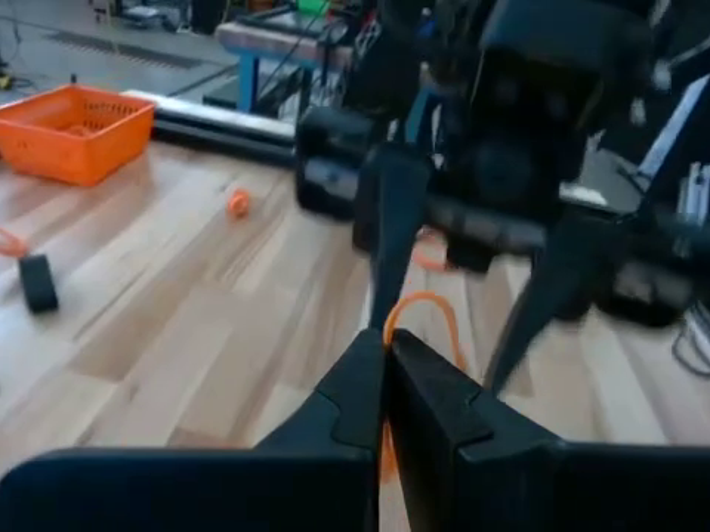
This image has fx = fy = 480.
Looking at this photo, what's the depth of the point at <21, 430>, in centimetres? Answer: About 24.6 cm from the camera.
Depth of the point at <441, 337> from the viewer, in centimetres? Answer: Roughly 37.6 cm from the viewpoint.
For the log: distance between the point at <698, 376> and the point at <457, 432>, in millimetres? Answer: ~430 mm
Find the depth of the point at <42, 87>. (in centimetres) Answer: 326.1 cm.
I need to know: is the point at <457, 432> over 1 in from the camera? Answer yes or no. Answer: yes
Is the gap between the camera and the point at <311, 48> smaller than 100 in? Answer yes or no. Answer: yes
